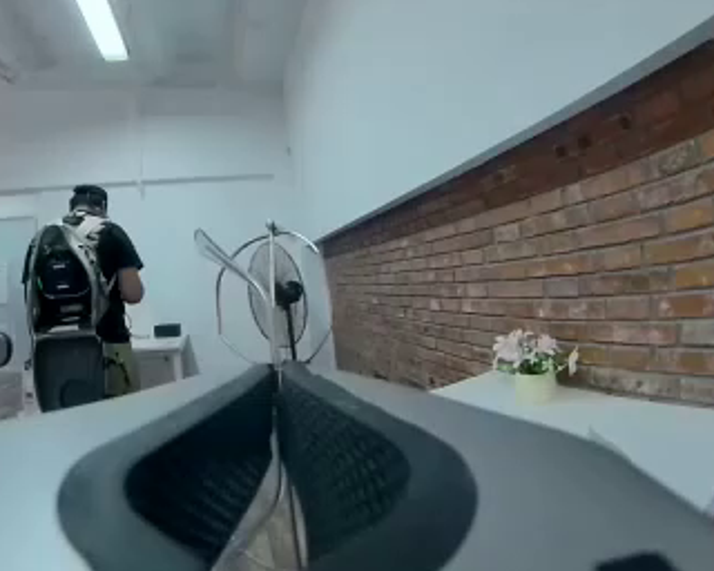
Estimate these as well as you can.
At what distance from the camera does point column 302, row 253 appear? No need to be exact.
Approximately 2.9 m.
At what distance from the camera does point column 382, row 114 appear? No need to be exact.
Approximately 1.3 m.
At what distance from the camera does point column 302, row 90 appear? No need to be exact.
Approximately 2.3 m.
